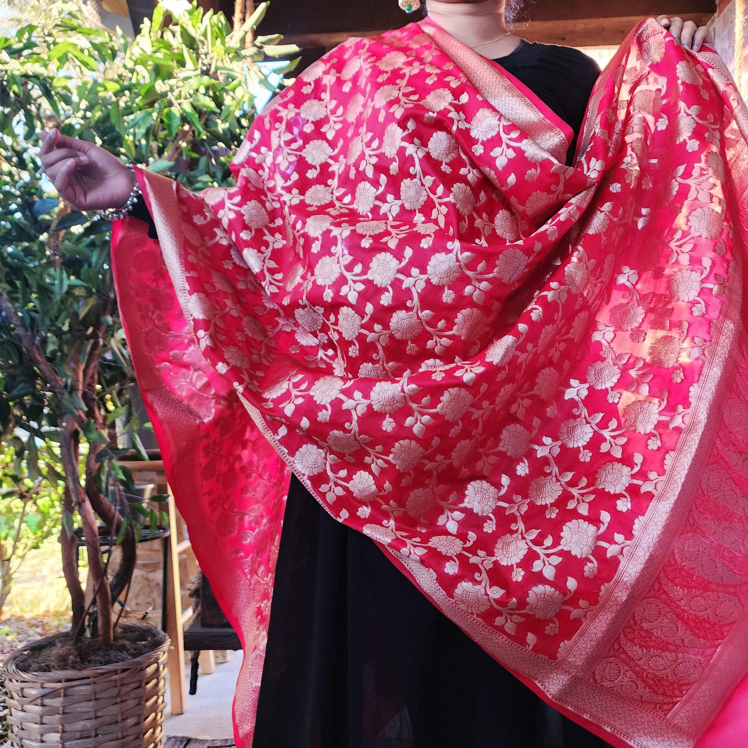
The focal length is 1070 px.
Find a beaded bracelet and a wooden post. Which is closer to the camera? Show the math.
Beaded bracelet: pixel (125, 207), depth ~ 162.9 cm
Wooden post: pixel (171, 585), depth ~ 249.6 cm
Comparison: 162.9 < 249.6
Closer to the camera: beaded bracelet
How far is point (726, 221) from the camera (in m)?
1.56
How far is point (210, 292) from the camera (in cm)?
159.1
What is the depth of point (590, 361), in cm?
156.2
